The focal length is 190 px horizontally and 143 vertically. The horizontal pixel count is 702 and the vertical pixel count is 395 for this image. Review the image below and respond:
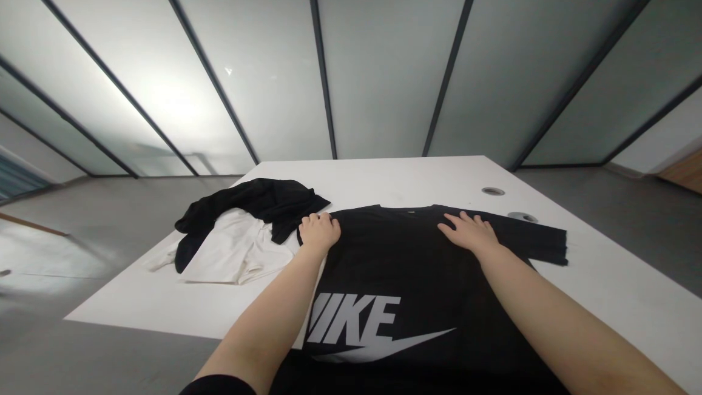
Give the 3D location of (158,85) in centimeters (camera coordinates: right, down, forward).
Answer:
(-187.1, -143.8, 180.0)

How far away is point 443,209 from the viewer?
0.62 meters

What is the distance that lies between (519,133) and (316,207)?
256.6 cm

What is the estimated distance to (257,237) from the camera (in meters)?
0.52

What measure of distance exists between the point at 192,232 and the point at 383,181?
68.9 cm

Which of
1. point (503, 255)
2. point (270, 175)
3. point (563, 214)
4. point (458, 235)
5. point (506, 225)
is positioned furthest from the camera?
point (270, 175)

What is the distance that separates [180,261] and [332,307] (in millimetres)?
426

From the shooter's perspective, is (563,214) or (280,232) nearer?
(280,232)

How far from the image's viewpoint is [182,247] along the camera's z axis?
480mm

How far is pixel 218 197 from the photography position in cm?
60.5

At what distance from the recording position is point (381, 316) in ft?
1.10

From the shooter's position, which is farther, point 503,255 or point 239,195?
point 239,195

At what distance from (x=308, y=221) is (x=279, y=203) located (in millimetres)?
203

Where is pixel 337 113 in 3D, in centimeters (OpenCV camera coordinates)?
(-14.1, -108.6, 193.1)

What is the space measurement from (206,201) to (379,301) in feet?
2.04

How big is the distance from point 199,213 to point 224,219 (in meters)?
0.07

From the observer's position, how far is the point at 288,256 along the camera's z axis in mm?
468

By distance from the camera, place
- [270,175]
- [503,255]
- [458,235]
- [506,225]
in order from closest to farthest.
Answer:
[503,255], [458,235], [506,225], [270,175]

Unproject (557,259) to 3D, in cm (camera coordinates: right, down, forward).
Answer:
(47.0, 18.9, 45.2)

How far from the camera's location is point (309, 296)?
1.116ft

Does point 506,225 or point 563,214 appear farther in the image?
point 563,214

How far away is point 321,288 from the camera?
38.5 centimetres

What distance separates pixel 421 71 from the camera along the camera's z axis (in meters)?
1.76
